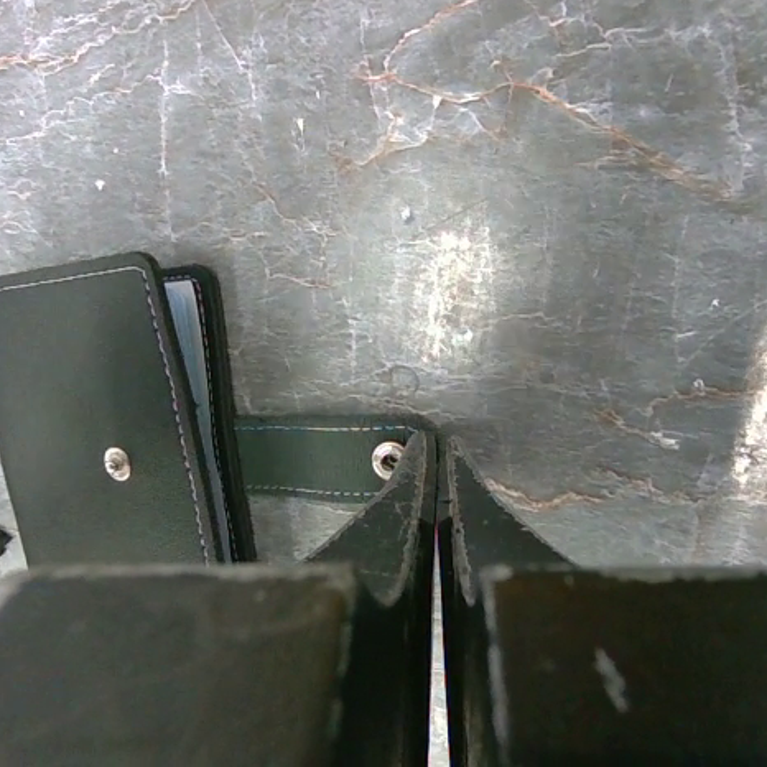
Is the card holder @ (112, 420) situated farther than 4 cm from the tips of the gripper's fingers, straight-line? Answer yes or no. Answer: yes
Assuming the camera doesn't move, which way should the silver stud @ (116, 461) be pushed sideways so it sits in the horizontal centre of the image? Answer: right
